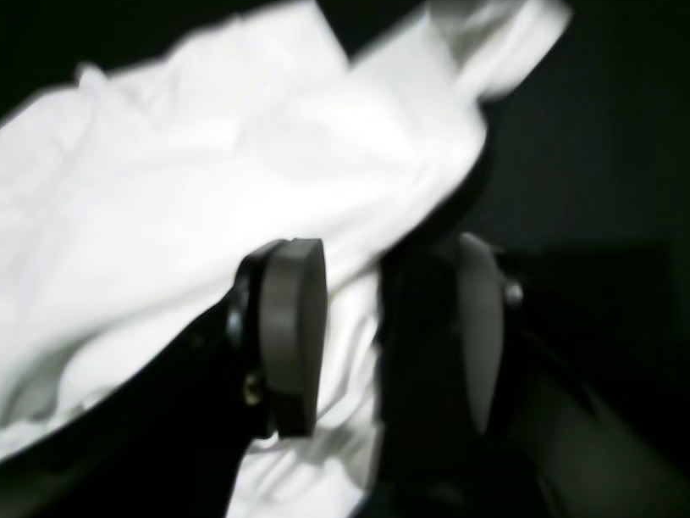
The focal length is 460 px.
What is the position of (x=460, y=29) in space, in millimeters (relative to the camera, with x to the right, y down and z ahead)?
(54, -107, 213)

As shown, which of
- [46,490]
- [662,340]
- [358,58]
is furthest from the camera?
[358,58]

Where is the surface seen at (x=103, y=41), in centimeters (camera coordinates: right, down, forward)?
(-15.9, -14.4, 32.5)

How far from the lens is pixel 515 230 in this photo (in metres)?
0.180

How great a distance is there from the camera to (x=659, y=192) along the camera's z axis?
0.165 m

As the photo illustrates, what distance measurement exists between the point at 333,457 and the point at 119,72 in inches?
10.60

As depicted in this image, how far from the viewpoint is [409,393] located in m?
0.175

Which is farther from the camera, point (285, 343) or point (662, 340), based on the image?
point (662, 340)

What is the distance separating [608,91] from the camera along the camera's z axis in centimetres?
18.5

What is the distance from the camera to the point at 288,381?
83mm

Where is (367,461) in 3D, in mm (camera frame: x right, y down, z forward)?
(9, 75, 170)

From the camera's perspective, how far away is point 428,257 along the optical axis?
0.190m

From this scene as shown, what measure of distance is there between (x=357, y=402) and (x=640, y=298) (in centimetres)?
10.9

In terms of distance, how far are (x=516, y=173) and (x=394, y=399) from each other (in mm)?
104

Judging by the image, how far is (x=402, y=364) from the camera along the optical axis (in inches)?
7.09

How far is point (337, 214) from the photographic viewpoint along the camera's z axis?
0.189 meters

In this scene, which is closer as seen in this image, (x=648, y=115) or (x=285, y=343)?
(x=285, y=343)

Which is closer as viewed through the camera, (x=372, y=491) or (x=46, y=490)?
(x=46, y=490)

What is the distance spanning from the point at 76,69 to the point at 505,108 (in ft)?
0.936

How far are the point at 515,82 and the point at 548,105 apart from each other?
18mm

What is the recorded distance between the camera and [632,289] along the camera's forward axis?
0.157 meters

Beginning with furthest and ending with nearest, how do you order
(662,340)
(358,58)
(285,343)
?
(358,58) > (662,340) > (285,343)

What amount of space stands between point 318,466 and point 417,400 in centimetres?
4.4
